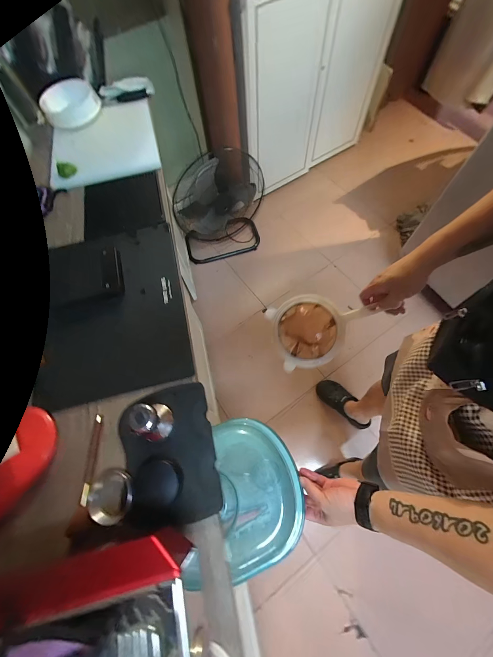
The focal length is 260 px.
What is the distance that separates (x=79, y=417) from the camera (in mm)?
447

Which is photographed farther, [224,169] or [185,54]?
[185,54]

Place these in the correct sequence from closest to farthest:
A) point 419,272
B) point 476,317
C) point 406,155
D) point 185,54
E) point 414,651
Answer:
point 476,317
point 419,272
point 414,651
point 185,54
point 406,155

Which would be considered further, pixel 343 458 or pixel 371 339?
pixel 371 339

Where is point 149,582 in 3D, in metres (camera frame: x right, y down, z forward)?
(-0.093, 0.243, 0.246)

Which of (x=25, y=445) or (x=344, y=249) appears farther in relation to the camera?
(x=344, y=249)

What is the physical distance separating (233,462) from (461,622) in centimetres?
111.6

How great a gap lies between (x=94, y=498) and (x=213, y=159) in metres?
1.285

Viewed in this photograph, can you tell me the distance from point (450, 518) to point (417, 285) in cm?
33.4

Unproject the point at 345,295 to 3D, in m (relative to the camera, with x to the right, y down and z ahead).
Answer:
(0.577, -0.191, 1.501)

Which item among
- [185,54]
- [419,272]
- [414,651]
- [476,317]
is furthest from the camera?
[185,54]

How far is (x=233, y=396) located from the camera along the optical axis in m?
1.210

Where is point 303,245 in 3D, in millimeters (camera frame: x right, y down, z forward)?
(363, -524, 1633)

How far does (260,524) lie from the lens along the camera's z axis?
53.6cm

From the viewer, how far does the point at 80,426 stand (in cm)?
44.2

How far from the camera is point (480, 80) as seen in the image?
65.40 inches

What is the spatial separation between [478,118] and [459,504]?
9.063 feet

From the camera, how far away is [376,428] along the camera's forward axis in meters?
1.126

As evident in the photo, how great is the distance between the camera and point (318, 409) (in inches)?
47.18

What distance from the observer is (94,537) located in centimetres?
36.1

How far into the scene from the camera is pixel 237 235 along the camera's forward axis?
1.609 metres

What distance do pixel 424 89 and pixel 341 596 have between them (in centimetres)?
309.1

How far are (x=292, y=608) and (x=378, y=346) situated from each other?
3.554ft
